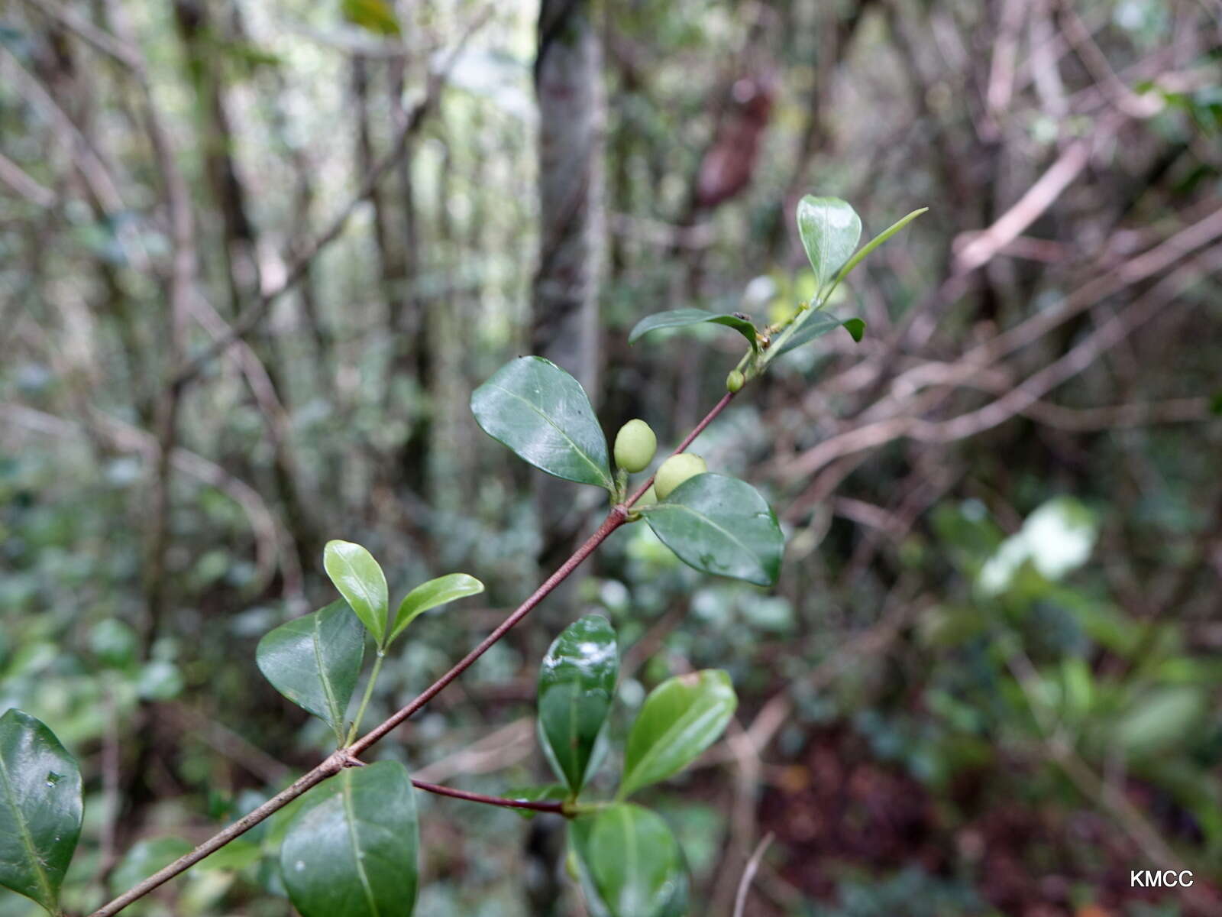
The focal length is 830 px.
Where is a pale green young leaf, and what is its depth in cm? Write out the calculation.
Location: (360, 584)
Endpoints: (335, 541), (383, 645)
Size in the image = √((383 - 335)² + (645 - 541)²) = 115 px
Actual size ≈ 2.6 cm
Depth = focal length · actual size / size in the image = 830 · 2.6 / 115 = 18.8 cm
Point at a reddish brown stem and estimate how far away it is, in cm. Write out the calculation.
Location: (500, 631)
Endpoints: (353, 753), (627, 511)
Size in the image = √((627 - 353)² + (753 - 511)²) = 366 px
Actual size ≈ 7.7 cm
Depth = focal length · actual size / size in the image = 830 · 7.7 / 366 = 17.5 cm
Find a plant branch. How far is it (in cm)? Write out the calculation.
Location: (490, 798)
Endpoints: (412, 784), (564, 811)
Size in the image = √((564 - 412)² + (811 - 784)²) = 154 px
Actual size ≈ 3.2 cm
Depth = focal length · actual size / size in the image = 830 · 3.2 / 154 = 17.2 cm
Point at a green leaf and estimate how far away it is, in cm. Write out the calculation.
Location: (577, 697)
Endpoints: (572, 794), (588, 615)
Size in the image = √((588 - 572)² + (794 - 615)²) = 180 px
Actual size ≈ 3.8 cm
Depth = focal length · actual size / size in the image = 830 · 3.8 / 180 = 17.5 cm
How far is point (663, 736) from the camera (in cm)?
18.4
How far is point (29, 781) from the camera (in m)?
0.18
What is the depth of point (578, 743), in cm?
17.4
